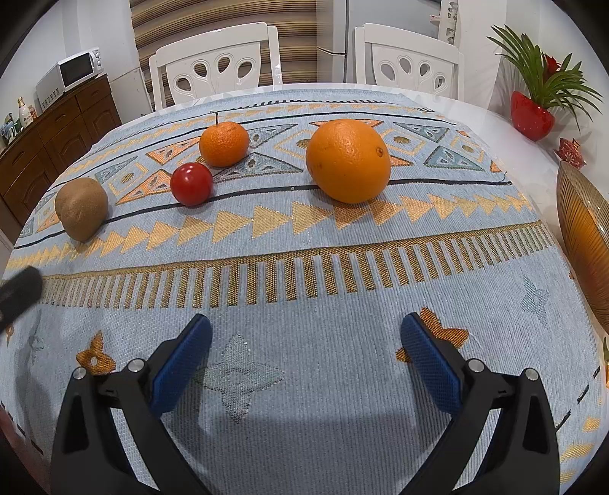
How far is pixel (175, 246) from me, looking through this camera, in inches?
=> 5.6
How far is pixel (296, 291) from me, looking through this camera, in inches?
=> 4.8
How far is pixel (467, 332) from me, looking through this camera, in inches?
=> 4.0
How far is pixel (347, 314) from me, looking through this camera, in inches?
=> 4.5
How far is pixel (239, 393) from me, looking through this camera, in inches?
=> 3.6
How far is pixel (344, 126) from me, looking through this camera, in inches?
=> 5.1
